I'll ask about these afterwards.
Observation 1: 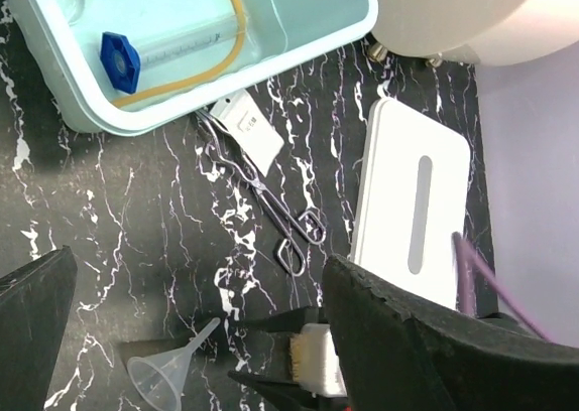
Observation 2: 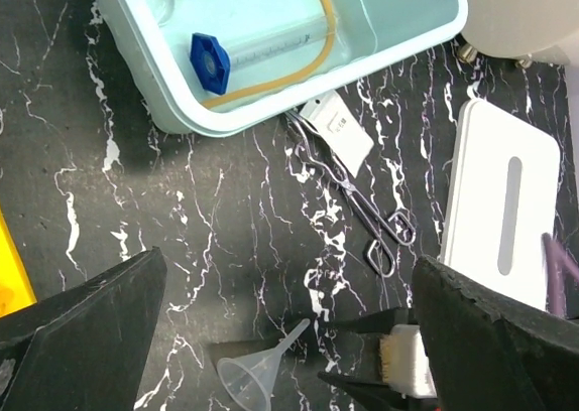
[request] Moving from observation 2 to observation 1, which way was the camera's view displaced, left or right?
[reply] right
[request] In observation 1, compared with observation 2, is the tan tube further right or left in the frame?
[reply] left
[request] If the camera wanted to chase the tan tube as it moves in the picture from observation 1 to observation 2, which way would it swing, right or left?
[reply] right
